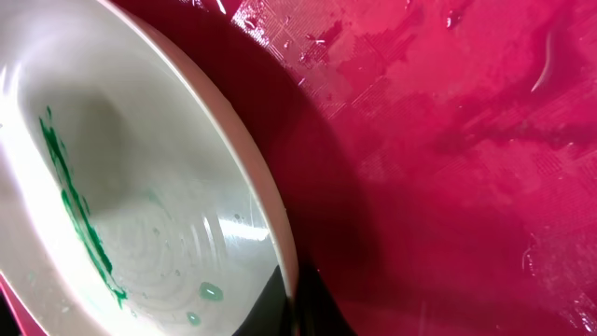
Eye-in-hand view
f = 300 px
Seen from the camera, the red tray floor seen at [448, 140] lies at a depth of 6.7cm.
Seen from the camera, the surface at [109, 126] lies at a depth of 11.2cm.
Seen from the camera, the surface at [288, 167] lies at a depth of 8.8cm.
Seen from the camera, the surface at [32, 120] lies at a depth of 13.7cm.
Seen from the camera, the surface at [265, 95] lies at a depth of 8.3cm.
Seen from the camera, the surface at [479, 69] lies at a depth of 6.1cm.
